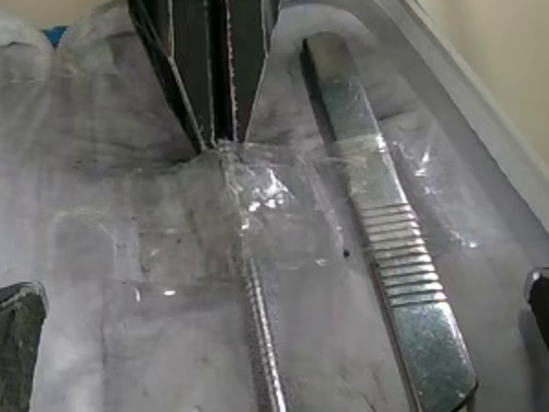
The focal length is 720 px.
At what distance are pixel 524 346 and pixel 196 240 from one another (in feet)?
0.17

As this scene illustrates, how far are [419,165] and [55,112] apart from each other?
6.9 centimetres

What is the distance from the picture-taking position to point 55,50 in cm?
15.2

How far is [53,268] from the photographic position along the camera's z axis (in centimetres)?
11.0

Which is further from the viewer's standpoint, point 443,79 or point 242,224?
point 443,79

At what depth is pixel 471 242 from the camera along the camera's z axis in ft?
0.37

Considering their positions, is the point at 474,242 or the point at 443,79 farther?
the point at 443,79

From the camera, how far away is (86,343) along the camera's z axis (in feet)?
0.33

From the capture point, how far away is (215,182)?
12.0 centimetres

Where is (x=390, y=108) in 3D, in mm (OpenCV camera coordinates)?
(22, -18, 138)

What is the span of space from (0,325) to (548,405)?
7.0 centimetres

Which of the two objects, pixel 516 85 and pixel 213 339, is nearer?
pixel 213 339

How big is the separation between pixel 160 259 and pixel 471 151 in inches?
2.26

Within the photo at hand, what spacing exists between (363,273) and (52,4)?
115mm

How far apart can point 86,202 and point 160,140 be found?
0.061 ft

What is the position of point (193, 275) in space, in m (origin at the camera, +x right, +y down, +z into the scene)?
(-0.013, 0.011, 0.109)

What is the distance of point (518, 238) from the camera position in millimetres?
114

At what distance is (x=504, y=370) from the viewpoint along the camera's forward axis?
0.10m

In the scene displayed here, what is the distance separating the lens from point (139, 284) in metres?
0.11

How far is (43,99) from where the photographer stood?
140mm

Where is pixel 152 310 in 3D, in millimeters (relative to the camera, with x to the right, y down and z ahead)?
(-18, 15, 105)
